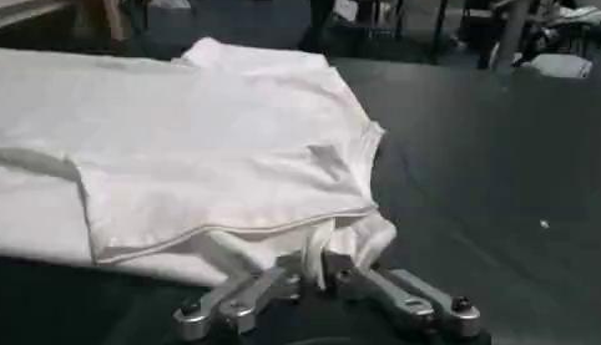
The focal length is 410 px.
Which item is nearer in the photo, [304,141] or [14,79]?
[304,141]

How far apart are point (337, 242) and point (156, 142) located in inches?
7.96

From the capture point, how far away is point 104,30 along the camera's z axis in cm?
114.0

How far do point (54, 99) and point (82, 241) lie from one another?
0.799 feet

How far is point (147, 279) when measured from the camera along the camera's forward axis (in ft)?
0.768

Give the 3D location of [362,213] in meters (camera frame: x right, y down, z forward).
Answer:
(0.039, 0.026, 0.261)

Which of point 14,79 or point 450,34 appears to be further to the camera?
point 450,34

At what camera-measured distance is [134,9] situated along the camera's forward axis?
4.008 m

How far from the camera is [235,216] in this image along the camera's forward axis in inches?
9.62

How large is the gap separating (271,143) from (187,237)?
0.453 feet

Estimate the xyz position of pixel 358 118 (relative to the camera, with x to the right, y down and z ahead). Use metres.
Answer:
(0.057, -0.053, 0.405)

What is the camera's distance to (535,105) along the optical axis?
479 millimetres

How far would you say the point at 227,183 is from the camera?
29.1cm

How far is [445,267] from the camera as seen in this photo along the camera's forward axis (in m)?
0.254

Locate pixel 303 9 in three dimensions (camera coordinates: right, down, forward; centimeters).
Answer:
(3.4, -195.3, 481.1)

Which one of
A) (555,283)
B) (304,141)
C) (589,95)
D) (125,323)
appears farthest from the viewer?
(589,95)

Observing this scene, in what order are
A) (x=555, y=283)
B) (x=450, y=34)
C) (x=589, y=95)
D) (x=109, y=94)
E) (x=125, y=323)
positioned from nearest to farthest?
(x=125, y=323), (x=555, y=283), (x=109, y=94), (x=589, y=95), (x=450, y=34)

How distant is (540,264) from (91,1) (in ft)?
4.311

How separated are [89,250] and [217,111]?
20.4 centimetres

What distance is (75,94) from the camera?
432 millimetres

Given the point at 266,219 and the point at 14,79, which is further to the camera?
the point at 14,79

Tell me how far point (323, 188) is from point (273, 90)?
0.676 ft

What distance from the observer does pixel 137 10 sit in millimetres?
4027
